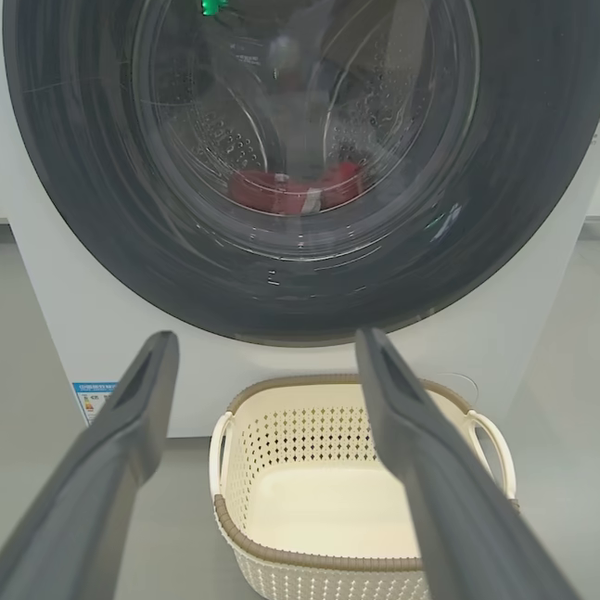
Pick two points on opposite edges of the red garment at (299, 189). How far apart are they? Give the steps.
Actual span: about 14.4 cm
Opposite edges: (228, 195), (361, 184)
Apparent span = sqrt((361 - 228)^2 + (195 - 184)^2) = 133 px
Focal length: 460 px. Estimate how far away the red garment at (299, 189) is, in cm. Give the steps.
Depth = focal length * actual span / apparent span = 460 * 14.4 / 133 = 49.8 cm
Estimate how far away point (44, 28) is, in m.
0.323
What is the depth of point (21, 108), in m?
0.349
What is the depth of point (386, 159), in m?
0.468
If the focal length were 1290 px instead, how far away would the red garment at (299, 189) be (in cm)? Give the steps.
Depth = focal length * actual span / apparent span = 1290 * 14.4 / 133 = 139.7 cm
